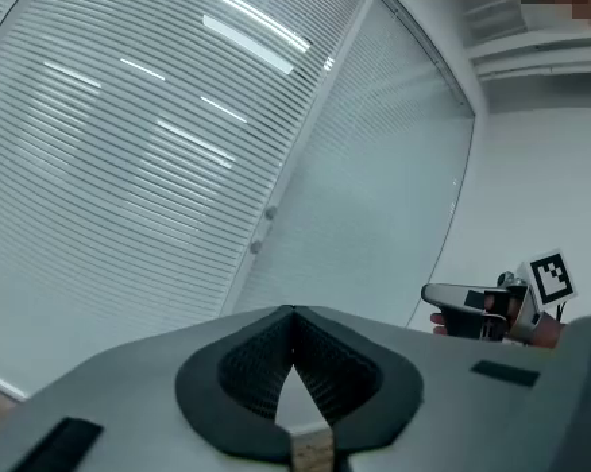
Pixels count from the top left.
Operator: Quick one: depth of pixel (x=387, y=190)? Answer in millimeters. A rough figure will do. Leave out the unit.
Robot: 833
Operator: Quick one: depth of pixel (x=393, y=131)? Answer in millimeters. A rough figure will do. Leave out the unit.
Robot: 773
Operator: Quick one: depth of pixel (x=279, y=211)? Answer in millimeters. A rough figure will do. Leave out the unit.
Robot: 640
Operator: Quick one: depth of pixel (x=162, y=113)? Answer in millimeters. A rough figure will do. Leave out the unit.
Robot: 421
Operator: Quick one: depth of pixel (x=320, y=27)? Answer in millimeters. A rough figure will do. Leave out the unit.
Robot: 513
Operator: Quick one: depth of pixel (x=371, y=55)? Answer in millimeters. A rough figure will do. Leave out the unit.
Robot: 636
